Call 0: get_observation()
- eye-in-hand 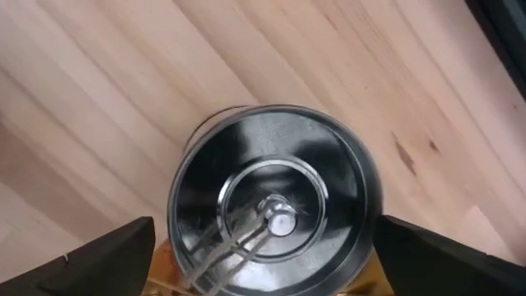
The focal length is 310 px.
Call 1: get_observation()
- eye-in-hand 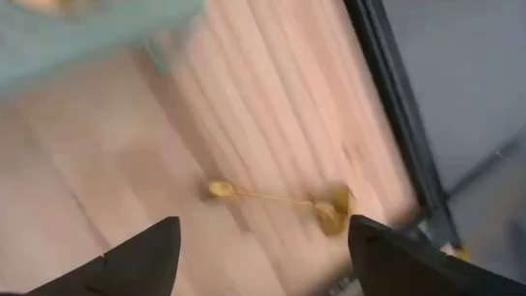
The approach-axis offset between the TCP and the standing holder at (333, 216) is 26 cm.
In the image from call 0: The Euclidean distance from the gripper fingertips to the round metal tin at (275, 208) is 1 cm.
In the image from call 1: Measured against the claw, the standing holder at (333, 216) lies right.
